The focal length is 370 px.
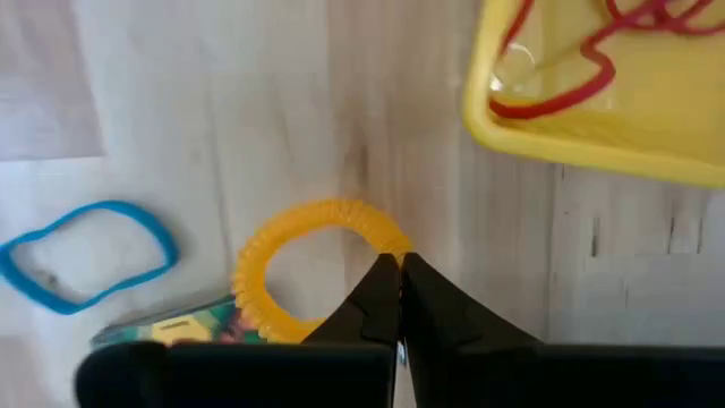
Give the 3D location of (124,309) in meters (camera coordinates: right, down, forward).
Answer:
(-0.099, 0.044, 0.152)

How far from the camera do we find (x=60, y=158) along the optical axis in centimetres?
14.0

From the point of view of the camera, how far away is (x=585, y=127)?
0.403ft

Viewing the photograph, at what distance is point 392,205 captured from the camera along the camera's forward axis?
0.137 metres

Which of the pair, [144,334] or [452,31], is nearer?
[452,31]

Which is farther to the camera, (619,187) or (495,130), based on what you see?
(619,187)

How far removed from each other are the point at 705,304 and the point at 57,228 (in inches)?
10.00

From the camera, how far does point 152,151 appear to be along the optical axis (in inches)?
5.41

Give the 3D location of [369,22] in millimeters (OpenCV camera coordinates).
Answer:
(3, -62, 124)

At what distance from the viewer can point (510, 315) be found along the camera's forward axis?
144 millimetres

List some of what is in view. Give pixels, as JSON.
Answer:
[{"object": "blue band", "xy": [84, 255]}, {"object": "orange coiled ring", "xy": [312, 266]}]

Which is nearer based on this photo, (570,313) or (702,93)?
(702,93)

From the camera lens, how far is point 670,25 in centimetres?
11.6

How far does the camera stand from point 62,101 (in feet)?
0.444

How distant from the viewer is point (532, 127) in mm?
123

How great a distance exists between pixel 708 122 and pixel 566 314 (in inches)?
3.19

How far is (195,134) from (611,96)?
145 mm
